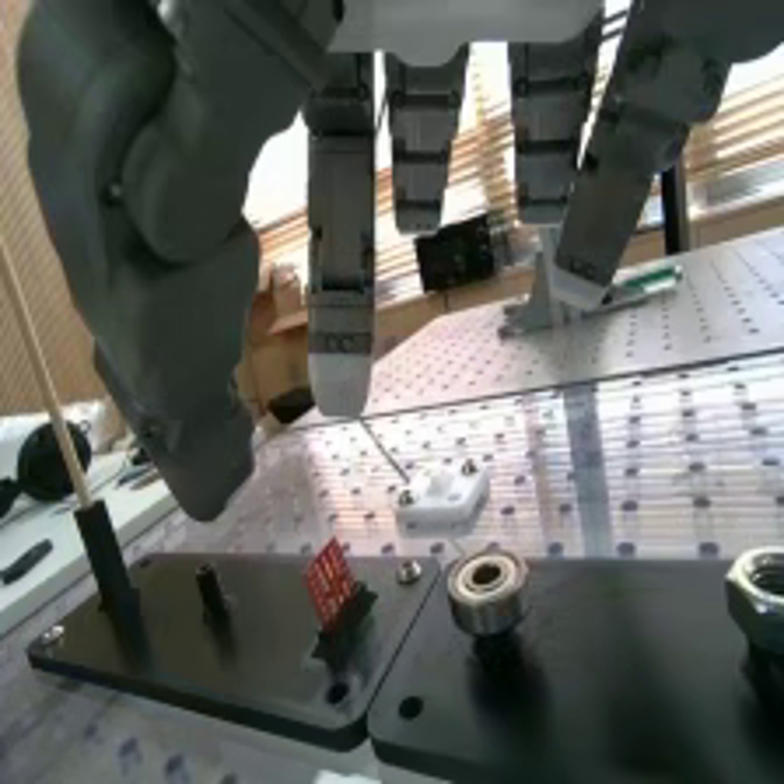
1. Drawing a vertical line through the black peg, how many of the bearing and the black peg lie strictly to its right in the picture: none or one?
One
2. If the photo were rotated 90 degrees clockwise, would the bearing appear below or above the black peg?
Below
